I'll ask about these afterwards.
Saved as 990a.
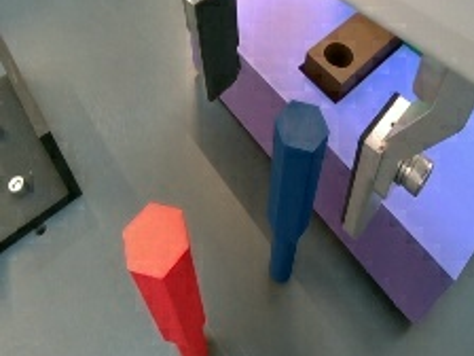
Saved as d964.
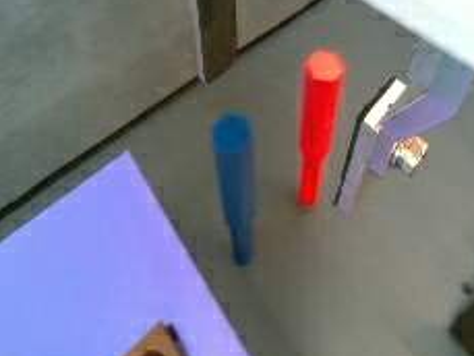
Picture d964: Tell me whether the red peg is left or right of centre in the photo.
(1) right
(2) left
1

